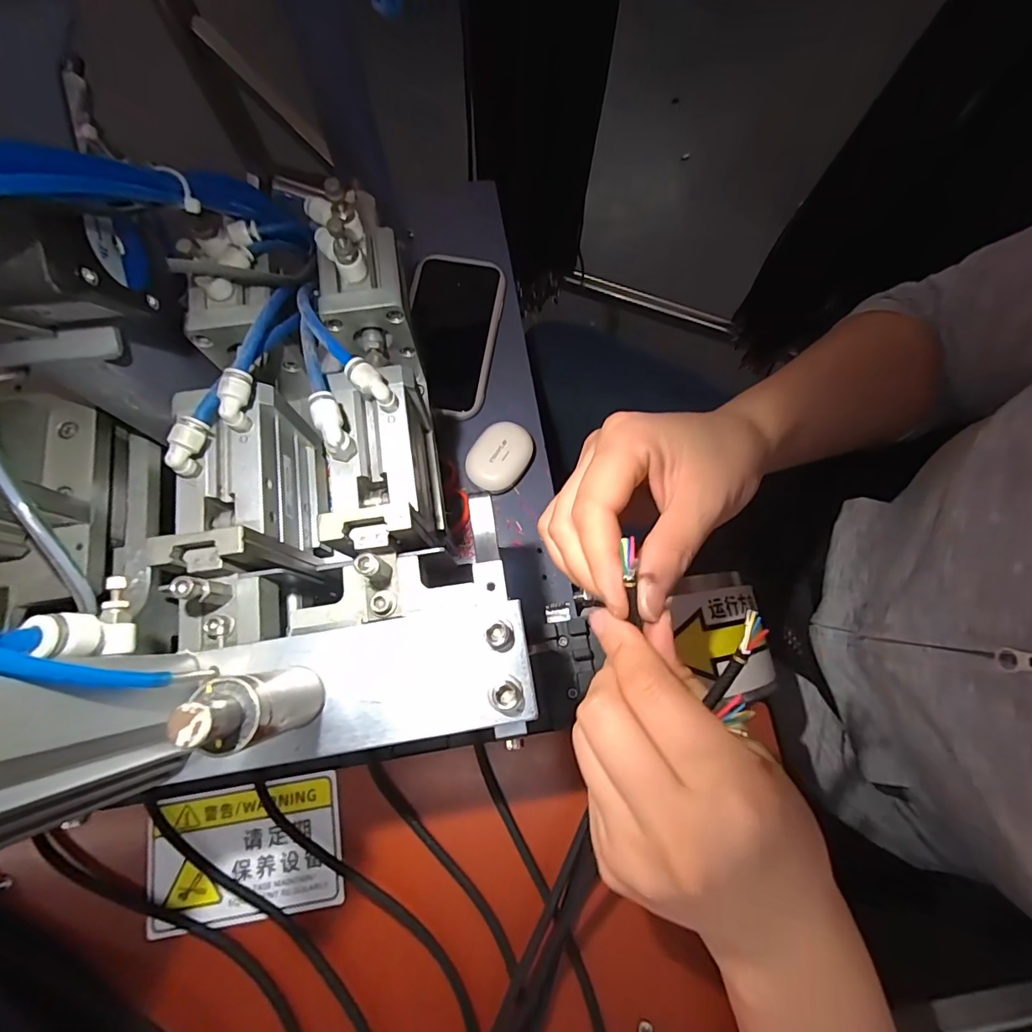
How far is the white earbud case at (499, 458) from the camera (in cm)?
39.5
